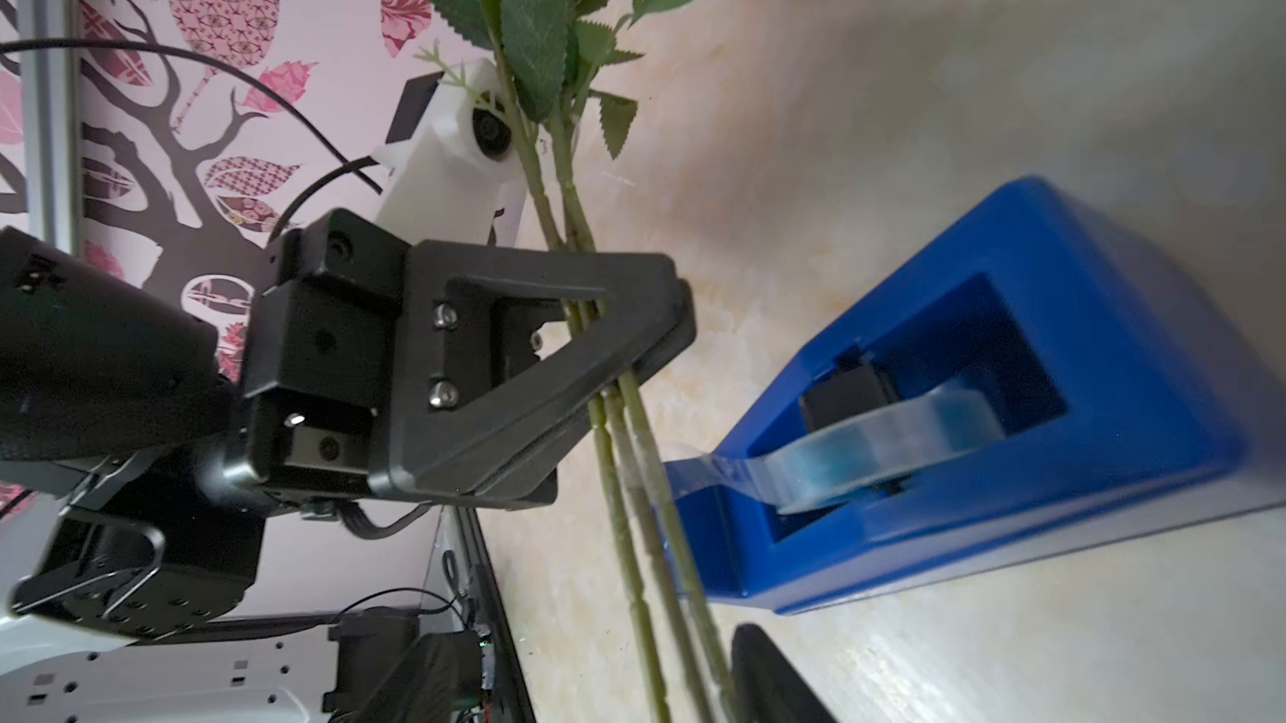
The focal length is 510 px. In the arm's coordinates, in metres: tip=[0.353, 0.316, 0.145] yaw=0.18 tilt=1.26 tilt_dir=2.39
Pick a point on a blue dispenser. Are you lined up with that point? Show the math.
Blue dispenser: pixel (1141, 373)
Where the gripper would land if it went straight down: (979, 642)
Offset right in the picture ≈ 0.069 m
Offset up in the picture ≈ 0.042 m
Picture right, in the arm's axes = (cos(yaw), sin(yaw)) = (cos(0.18), sin(0.18)) = (0.984, 0.179)
Picture up, in the arm's axes = (-sin(yaw), cos(yaw)) = (-0.179, 0.984)
Move = offset right × picture right + offset up × picture up = 0.069 × (0.984, 0.179) + 0.042 × (-0.179, 0.984) = (0.060, 0.054) m
New position = tip + move = (0.353, 0.316) + (0.060, 0.054) = (0.413, 0.370) m
Distance to move = √(0.060² + 0.054²) = 0.081 m
Lined up (within 0.02 m)? 0.081 ≥ 0.02, so no
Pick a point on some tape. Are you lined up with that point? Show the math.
Tape: pixel (895, 437)
Where the gripper would land if it went straight down: (979, 642)
Offset right in the picture ≈ 0.032 m (measured in the arm's xy plane; from this camera angle, the point appears left of the landing spot)
Offset up in the picture ≈ 0.040 m
Picture right, in the arm's axes = (cos(yaw), sin(yaw)) = (cos(0.18), sin(0.18)) = (0.984, 0.179)
Picture up, in the arm's axes = (-sin(yaw), cos(yaw)) = (-0.179, 0.984)
Move = offset right × picture right + offset up × picture up = 0.032 × (0.984, 0.179) + 0.040 × (-0.179, 0.984) = (0.024, 0.045) m
New position = tip + move = (0.353, 0.316) + (0.024, 0.045) = (0.377, 0.361) m
Distance to move = √(0.024² + 0.045²) = 0.051 m
Lined up (within 0.02 m)? 0.051 ≥ 0.02, so no
